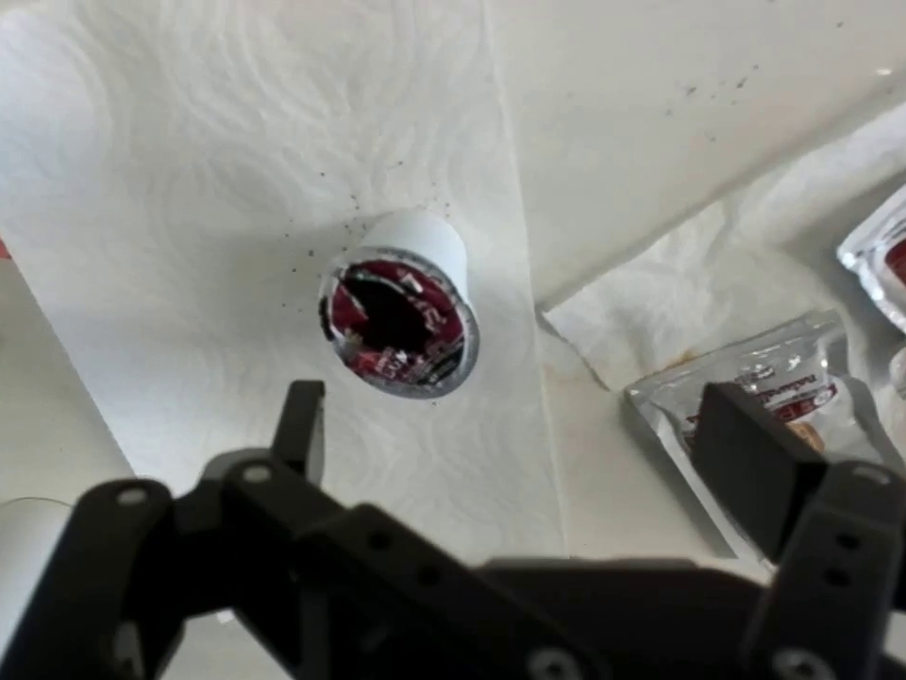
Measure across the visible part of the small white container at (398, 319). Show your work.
True size ≈ 4.4 cm
Edge pixels: (321, 319), (468, 296)
Apparent size = √((468 − 321)² + (319 − 296)²) = 149 px
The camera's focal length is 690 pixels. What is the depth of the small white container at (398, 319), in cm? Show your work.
Depth = focal length × true size ÷ apparent size = 690 × 4.4 ÷ 149 = 20.4 cm
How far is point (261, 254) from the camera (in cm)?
24.7
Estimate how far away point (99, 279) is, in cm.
26.0
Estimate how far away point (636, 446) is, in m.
0.27
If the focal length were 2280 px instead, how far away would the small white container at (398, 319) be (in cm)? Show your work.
Depth = focal length × true size ÷ apparent size = 2280 × 4.4 ÷ 149 = 67.3 cm
